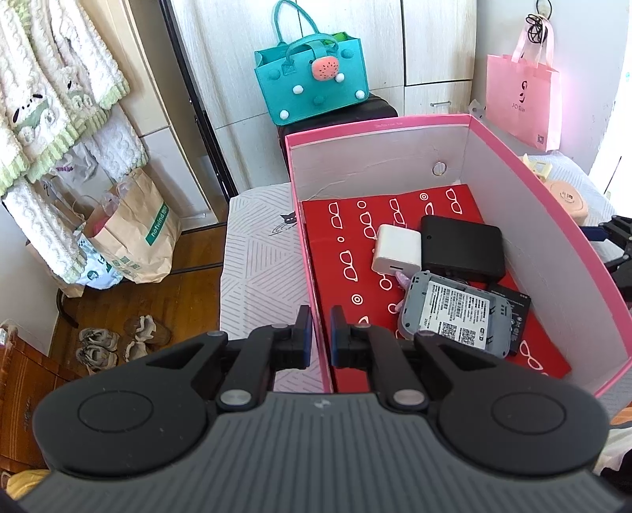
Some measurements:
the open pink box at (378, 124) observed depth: 27 centimetres
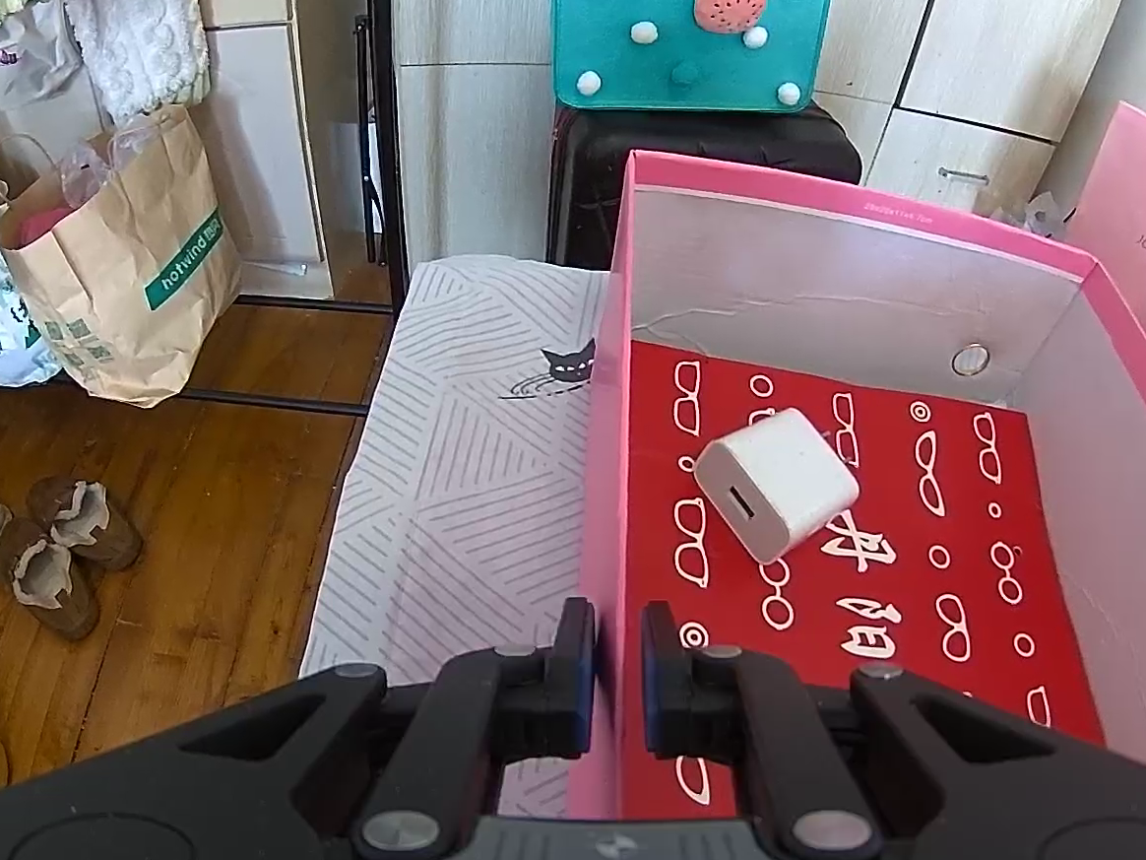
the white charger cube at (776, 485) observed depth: 23 centimetres
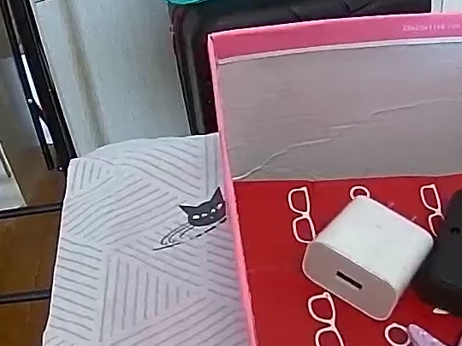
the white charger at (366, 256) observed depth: 26 centimetres
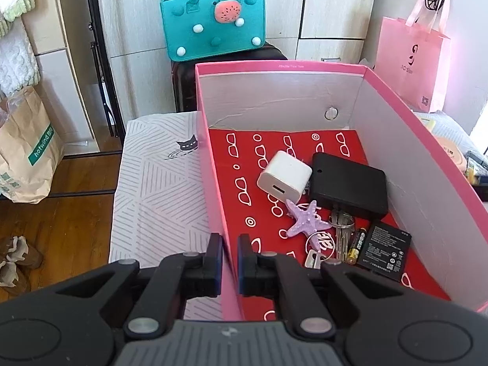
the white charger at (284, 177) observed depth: 27 centimetres
